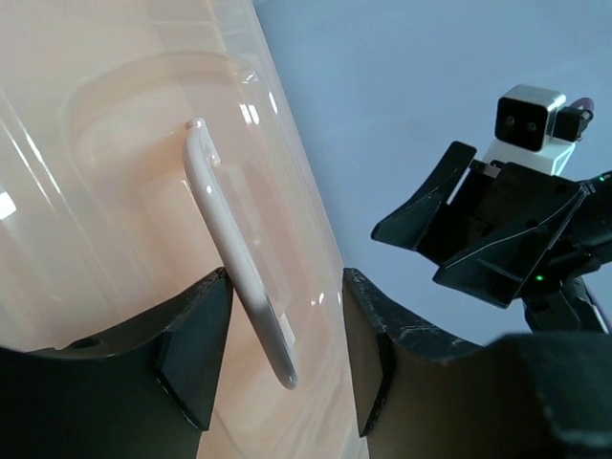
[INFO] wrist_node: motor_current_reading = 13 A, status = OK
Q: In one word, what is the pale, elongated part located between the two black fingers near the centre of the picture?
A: Handle
Q: Let me know the depth of the lid handle seen at (239, 277).
A: 5.5 inches
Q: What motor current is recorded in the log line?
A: 13 A
Q: Tell me how far it is between point (435, 348) and the lid handle seen at (239, 277).
A: 3.3 inches
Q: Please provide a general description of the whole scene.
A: A pair of black gripper fingers extends into view from the bottom edge, on either side of a pale bar-shaped handle. The handle is attached to a clear, glossy surface with rounded contours. A dark robotic device is visible on the right against a plain, pale bluish-grey background.
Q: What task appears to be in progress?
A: Grasping a pale handle
